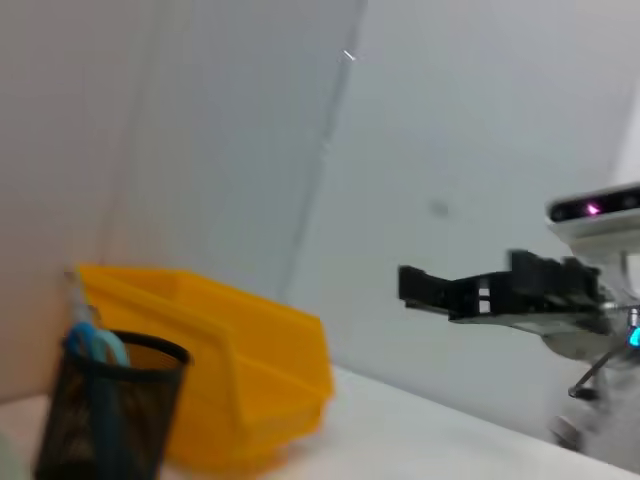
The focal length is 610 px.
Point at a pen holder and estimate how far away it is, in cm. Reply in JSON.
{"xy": [104, 415], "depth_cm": 36.5}
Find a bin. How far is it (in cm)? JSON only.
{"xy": [249, 370], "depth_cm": 59.5}
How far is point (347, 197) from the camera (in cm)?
91.8
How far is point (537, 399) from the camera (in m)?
0.811
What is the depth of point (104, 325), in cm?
52.9
